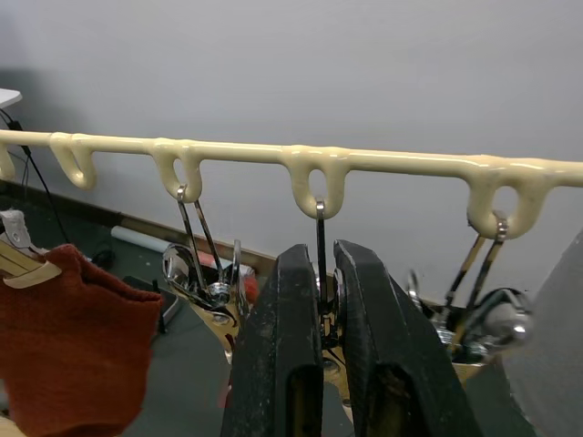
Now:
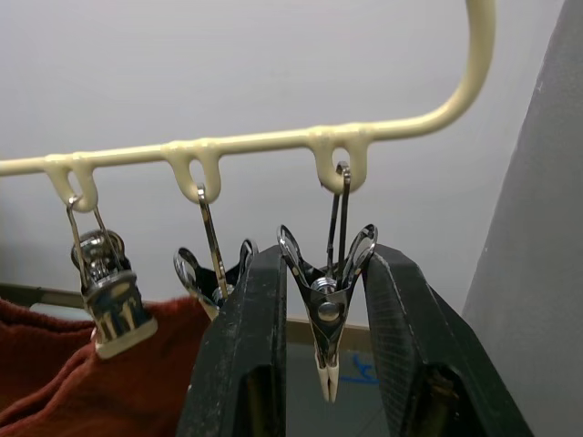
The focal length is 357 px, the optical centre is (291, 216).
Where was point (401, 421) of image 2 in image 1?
on the gripper
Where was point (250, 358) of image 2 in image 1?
on the gripper
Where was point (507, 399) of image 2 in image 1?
on the gripper
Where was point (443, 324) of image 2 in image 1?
on the gripper
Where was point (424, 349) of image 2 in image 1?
on the gripper
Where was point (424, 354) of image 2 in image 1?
on the gripper
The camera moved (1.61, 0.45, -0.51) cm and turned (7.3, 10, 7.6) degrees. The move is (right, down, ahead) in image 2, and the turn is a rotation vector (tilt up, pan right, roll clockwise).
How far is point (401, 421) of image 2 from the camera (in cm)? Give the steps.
In image 1: it moves with the camera, so can't triangulate
Depth: about 6.9 cm
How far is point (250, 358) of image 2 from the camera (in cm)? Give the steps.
In image 1: it moves with the camera, so can't triangulate
Depth: about 6.2 cm
